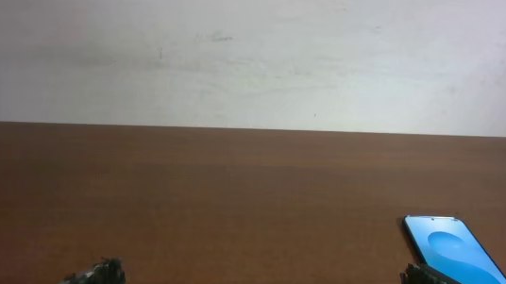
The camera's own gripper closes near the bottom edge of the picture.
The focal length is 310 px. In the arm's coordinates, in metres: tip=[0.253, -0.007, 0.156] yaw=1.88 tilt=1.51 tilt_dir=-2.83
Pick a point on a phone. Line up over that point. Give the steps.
Phone: pixel (451, 252)
Spot straight below the gripper: below the image
Offset right in the image ≈ 0.209 m
Offset up in the image ≈ 0.183 m
Image right, in the arm's axes = (cos(yaw), sin(yaw)) = (cos(1.88), sin(1.88)) = (-0.304, 0.953)
Image up, in the arm's axes = (-sin(yaw), cos(yaw)) = (-0.953, -0.304)
Move = offset right × image right + offset up × image up = 0.209 × (-0.304, 0.953) + 0.183 × (-0.953, -0.304) = (-0.238, 0.144) m
Goal = tip + move = (0.253, -0.007) + (-0.238, 0.144) = (0.015, 0.137) m
Length of the move = √((-0.238)² + 0.144²) = 0.278 m
Already lined up (within 0.02 m)? 0.278 ≥ 0.02, so no
